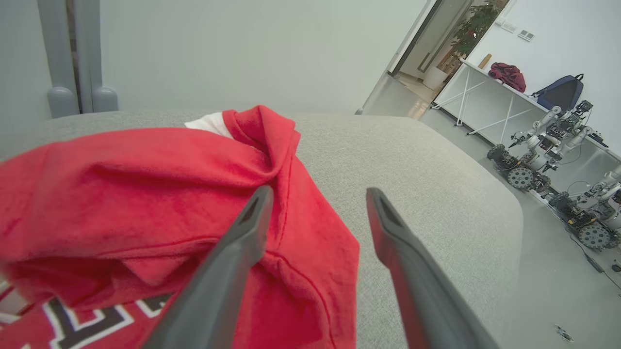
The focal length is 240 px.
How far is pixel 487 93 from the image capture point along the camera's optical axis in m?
3.155

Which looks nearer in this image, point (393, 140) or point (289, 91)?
point (393, 140)

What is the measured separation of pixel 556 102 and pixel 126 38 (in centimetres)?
387.6

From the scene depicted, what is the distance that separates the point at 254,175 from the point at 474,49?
411.1cm

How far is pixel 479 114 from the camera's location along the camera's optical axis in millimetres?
3261

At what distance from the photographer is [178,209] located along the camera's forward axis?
0.106 metres

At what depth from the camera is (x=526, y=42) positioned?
2.773 metres

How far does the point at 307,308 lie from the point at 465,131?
3.994m

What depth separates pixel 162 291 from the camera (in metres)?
0.111

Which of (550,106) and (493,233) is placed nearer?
(493,233)

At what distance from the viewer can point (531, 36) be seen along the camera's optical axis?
8.955 ft

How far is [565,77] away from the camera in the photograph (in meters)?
2.521

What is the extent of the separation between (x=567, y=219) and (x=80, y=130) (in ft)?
11.129

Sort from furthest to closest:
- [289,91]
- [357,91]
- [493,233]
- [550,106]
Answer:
[550,106] > [357,91] > [289,91] > [493,233]

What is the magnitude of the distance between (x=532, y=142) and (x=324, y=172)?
3061mm

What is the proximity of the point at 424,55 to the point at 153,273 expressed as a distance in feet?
16.683

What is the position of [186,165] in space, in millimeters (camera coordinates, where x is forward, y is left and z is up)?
(107, 55, 4)

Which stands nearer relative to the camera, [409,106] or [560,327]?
[560,327]

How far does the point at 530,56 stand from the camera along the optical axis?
2768 millimetres

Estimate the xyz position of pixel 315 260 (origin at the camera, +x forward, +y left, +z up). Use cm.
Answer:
(11.9, -0.3, -4.3)

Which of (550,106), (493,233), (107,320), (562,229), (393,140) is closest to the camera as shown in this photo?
(107,320)

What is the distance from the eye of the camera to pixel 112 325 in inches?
3.95

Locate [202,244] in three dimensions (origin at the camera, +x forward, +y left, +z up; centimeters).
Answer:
(10.7, 4.8, -3.2)
